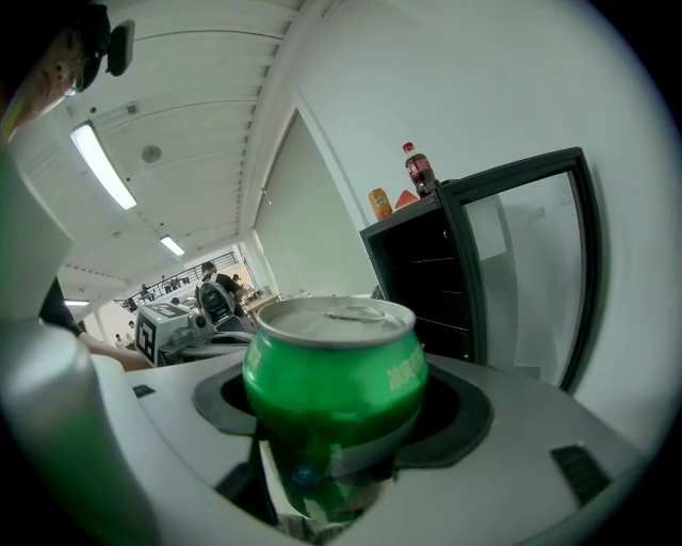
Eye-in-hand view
Q1. Point (305, 283) or point (435, 162), farther from camera?
A1. Point (305, 283) is deeper.

Q2. From the camera's point of view, which is nearer: point (383, 276) or point (196, 247)?
A2. Looks like point (383, 276).

Q3. Report the point-to-point distance between point (383, 276) and point (305, 283). Give it in meters.
A3. About 1.98 meters apart.

Q4. Guess how far point (296, 250) is from the lens. Give it in meters.
A4. The camera is 2.24 meters from point (296, 250).

Q5. Is point (195, 238) more in the foreground than point (278, 160)? Answer yes or no.
A5. No

